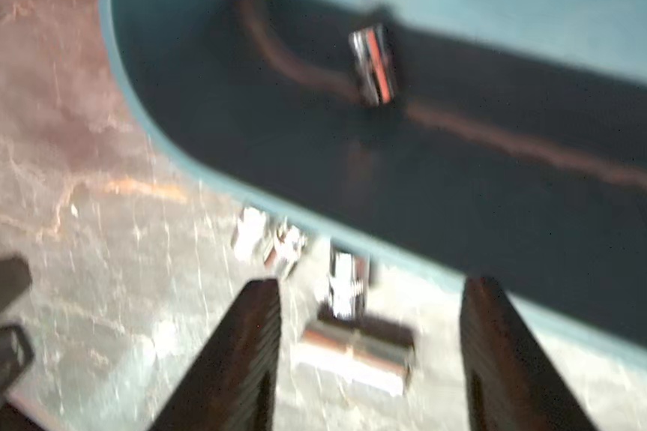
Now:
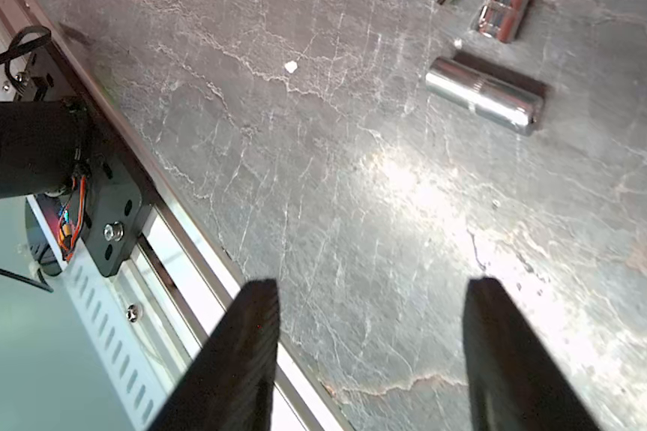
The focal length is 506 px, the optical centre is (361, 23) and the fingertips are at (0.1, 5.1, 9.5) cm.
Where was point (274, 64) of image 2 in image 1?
[151, 327]
